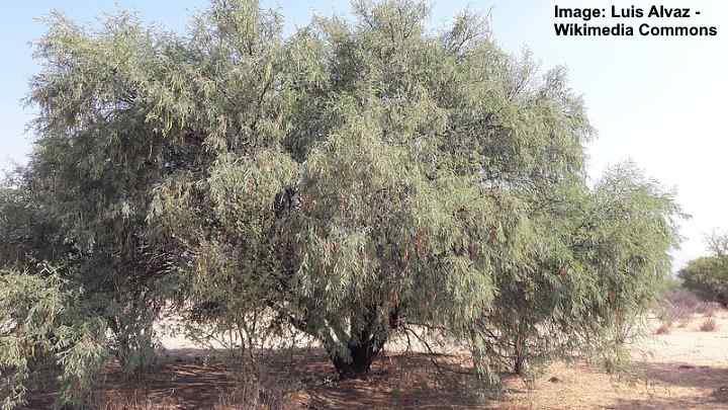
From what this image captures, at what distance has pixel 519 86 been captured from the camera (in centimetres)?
1026

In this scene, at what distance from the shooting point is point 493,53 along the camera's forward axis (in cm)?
969

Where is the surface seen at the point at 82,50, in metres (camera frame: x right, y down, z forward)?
(-4.05, -2.22, 8.03)

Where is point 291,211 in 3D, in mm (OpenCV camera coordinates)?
(-1057, 89, 8172)

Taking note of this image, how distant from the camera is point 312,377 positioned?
39.4 feet

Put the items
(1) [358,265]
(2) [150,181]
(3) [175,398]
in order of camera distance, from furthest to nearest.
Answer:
1. (3) [175,398]
2. (2) [150,181]
3. (1) [358,265]

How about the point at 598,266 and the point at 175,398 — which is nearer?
the point at 598,266

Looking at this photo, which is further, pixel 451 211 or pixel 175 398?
pixel 175 398

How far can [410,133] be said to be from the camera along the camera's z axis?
25.8ft

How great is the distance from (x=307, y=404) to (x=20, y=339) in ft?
15.6

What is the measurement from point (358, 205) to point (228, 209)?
75.0 inches

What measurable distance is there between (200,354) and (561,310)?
38.8 feet

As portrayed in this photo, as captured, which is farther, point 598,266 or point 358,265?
point 598,266

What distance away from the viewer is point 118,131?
8.30 m

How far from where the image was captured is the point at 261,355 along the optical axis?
8867 mm

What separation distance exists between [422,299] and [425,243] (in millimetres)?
907

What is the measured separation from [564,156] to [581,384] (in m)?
6.20

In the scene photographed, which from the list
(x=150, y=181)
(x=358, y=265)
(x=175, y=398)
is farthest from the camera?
(x=175, y=398)

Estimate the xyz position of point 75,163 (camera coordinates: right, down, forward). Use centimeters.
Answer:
(-454, -65, 879)

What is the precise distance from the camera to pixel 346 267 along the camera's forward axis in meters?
7.02

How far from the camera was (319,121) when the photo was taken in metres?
8.34

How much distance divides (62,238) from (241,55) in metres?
4.50

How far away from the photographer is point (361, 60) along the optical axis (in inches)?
353
